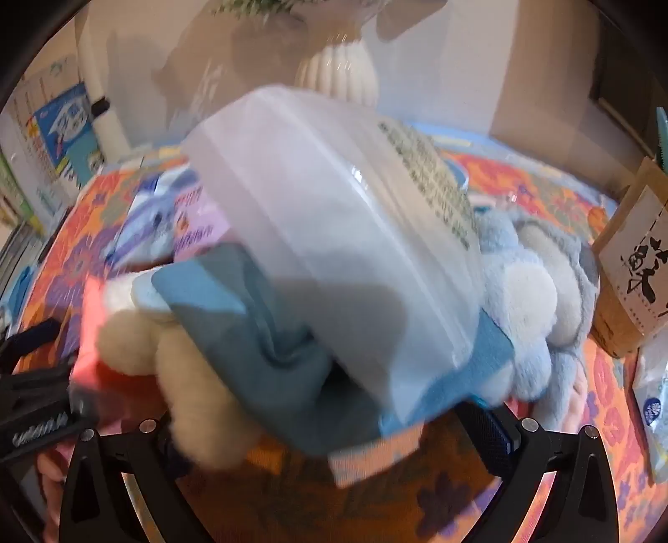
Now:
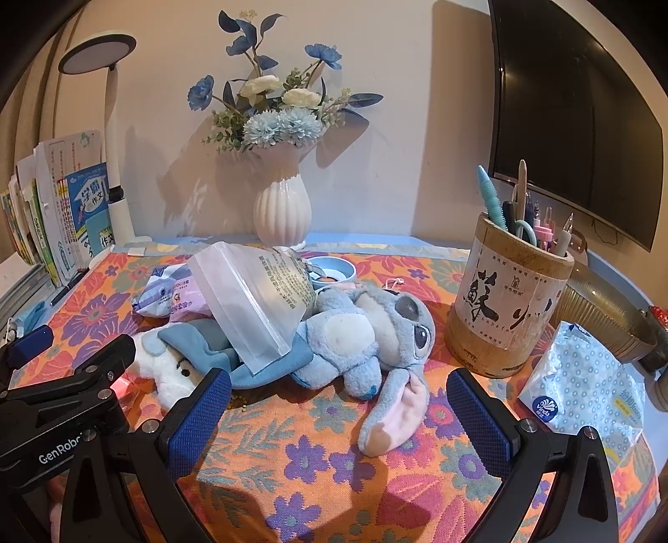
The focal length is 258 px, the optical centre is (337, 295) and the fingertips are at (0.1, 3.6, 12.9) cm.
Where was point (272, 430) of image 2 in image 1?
[395, 472]
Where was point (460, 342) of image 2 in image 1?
[601, 310]
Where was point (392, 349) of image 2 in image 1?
[571, 328]
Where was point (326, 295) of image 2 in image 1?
[488, 221]
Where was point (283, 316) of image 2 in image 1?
[456, 270]
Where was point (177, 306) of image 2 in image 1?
[184, 240]
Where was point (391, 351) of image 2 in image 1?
[569, 330]
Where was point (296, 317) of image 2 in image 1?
[477, 271]
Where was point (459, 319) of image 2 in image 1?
[609, 282]
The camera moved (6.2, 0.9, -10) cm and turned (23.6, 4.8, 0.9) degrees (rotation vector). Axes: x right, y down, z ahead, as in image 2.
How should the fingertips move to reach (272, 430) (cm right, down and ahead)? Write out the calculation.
Same point in image 1: (395, 472)
Lens distortion: large, but it mostly cancels out here
Corrected for the turn = (395, 472) rotated by (-23.6, -4.8, -0.9) degrees = (403, 699)
Disparity in y = 699 − 430 = 269 px
Pixels from centre = 699 − 295 = 404 px
Depth = (focal length × move down − pixels from centre × move ahead) ÷ disparity = (258 × 0.9 − 404 × (-10)) ÷ 269 = (232.2 − (-4040)) ÷ 269 = 4272.2 ÷ 269 = 15.9 cm
Right of the camera ≈ -4.6 cm
Down from the camera ≈ 9.4 cm
From the fingertips = (right, down, depth) − fingertips = (-4.6, 9.4, 15.9) − (0.1, 3.6, 12.9) = (-4.7, 5.8, 3.0) cm
Between the fingers? no
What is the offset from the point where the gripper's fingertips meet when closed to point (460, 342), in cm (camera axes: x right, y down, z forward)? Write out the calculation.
Same point in image 1: (601, 310)
Lens distortion: too large to triangulate
Depth by eye ≈ 20.5 cm
Right of the camera ≈ 10.8 cm
Down from the camera ≈ 4.1 cm
From the fingertips = (right, down, depth) − fingertips = (10.8, 4.1, 20.5) − (0.1, 3.6, 12.9) = (10.7, 0.5, 7.6) cm
Between the fingers? no
